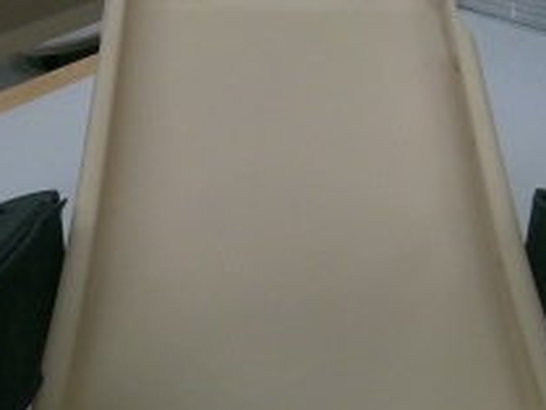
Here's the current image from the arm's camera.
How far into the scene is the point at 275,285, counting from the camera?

Estimated at 9.3 centimeters.

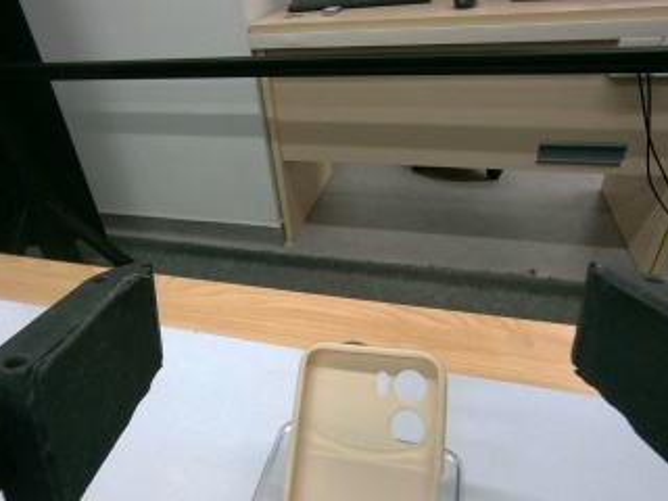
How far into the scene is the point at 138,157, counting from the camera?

Estimated at 162.8 centimeters.

